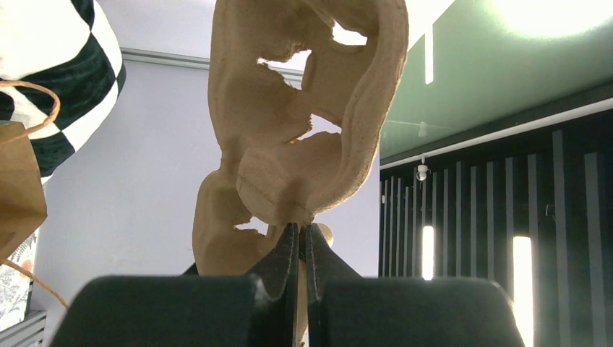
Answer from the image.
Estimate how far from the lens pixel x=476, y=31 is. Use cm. 129.2 centimeters
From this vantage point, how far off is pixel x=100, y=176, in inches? 34.4 inches
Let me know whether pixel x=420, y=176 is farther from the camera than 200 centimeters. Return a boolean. true
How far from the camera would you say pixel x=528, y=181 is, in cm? 188.2 centimeters
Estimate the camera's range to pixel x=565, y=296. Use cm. 153.1 centimeters
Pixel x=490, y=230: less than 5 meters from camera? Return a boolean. true
